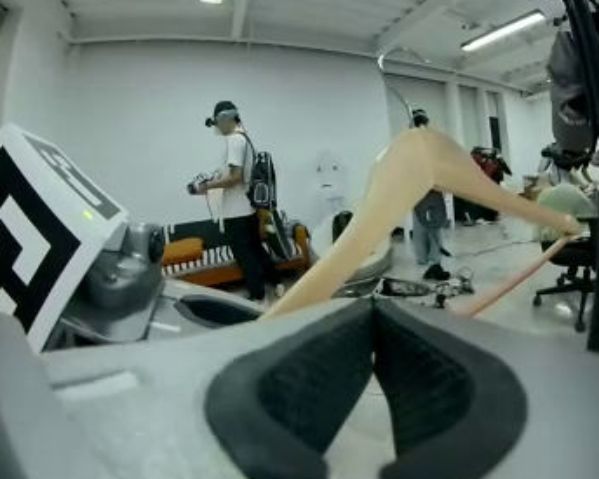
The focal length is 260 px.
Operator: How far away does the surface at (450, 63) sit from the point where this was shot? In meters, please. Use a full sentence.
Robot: The range from the camera to the surface at (450, 63) is 3.27 metres.
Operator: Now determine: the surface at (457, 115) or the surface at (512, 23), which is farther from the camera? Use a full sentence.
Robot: Between the surface at (457, 115) and the surface at (512, 23), the one lying at greater depth is the surface at (457, 115).
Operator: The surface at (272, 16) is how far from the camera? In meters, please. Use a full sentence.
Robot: The z-distance from the camera to the surface at (272, 16) is 2.47 metres.
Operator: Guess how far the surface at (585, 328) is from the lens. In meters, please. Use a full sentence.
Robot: The distance from the camera to the surface at (585, 328) is 0.99 metres.
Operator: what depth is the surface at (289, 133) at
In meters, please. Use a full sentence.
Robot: The surface at (289, 133) has a depth from the camera of 3.12 metres.
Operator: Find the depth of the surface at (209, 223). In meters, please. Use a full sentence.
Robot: The distance from the camera to the surface at (209, 223) is 3.08 metres.
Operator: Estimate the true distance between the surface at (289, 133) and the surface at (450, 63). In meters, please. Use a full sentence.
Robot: The 3D distance between the surface at (289, 133) and the surface at (450, 63) comes to 3.09 metres.
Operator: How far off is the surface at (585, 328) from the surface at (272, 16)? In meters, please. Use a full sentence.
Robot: A string stretched from the surface at (272, 16) to the surface at (585, 328) would measure 4.08 metres.
